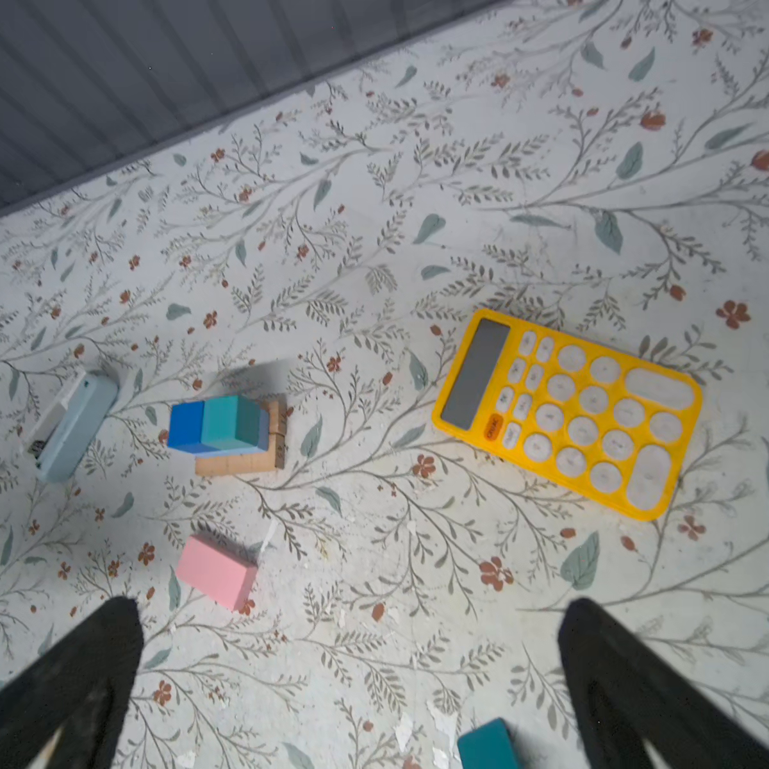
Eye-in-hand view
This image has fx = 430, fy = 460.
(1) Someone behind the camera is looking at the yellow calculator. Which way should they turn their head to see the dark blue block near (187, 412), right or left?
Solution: Left
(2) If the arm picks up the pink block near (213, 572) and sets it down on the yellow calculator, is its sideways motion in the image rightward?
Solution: Yes
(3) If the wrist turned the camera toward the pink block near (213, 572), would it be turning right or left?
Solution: Left
